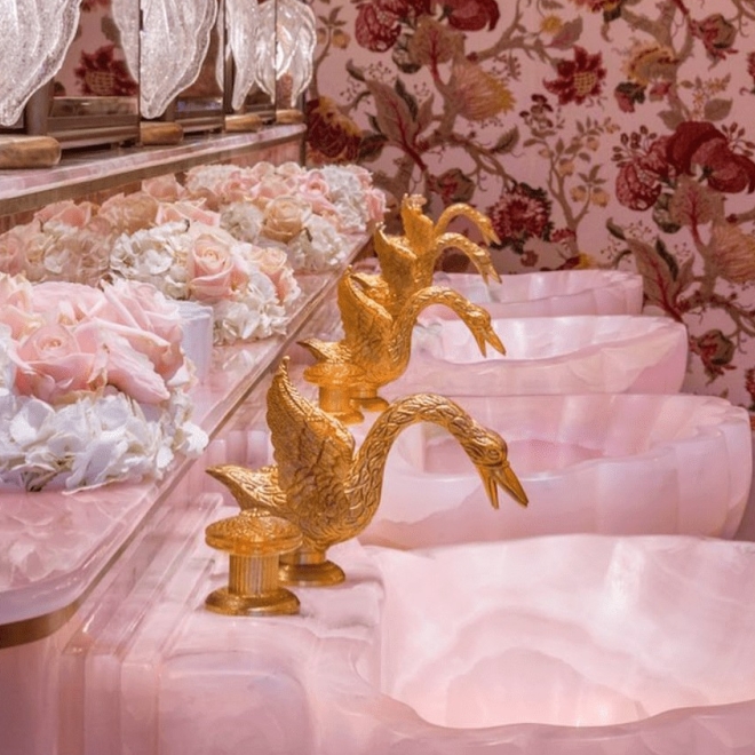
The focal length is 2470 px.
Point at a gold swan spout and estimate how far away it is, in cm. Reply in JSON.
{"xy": [344, 470], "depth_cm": 184.1}
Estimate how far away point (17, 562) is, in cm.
149.7
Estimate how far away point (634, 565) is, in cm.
209.0
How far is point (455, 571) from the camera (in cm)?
204.9
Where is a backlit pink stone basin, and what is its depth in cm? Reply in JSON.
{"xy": [574, 471], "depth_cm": 218.5}
